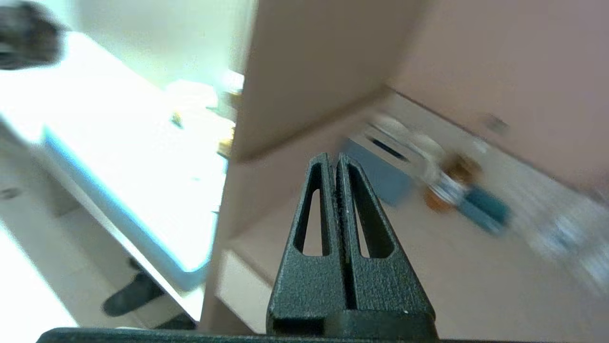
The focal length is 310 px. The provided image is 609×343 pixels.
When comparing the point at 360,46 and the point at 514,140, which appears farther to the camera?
the point at 514,140

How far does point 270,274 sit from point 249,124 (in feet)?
0.737

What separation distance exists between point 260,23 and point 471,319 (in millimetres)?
527

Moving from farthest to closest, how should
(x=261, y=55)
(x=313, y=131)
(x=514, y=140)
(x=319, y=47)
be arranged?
(x=514, y=140), (x=313, y=131), (x=319, y=47), (x=261, y=55)

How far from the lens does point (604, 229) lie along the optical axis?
0.593 metres

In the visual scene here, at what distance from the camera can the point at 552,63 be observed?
0.560m

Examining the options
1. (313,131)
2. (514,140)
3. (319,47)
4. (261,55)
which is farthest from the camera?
(514,140)

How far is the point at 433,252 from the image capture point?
58.3cm

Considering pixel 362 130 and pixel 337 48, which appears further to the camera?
pixel 362 130

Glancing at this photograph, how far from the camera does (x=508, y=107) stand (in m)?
0.631

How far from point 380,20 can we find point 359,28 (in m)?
0.067

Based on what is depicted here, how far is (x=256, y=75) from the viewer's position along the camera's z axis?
345 mm

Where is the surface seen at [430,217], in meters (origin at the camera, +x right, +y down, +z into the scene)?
(0.270, 0.091, 0.661)

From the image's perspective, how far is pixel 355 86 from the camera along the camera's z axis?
58.1cm

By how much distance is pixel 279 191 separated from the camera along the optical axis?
0.538 metres

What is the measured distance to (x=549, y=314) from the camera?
0.545m

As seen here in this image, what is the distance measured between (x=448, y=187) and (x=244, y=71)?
497mm

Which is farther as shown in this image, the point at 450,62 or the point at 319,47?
the point at 450,62

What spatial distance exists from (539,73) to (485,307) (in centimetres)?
44.4

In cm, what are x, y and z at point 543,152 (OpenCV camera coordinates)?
(49.5, -4.8, 63.2)

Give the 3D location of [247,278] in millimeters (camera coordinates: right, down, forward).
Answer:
(-88, 157, 471)

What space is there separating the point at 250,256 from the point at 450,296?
1.113 ft

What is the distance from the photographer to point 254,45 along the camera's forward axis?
0.318 m
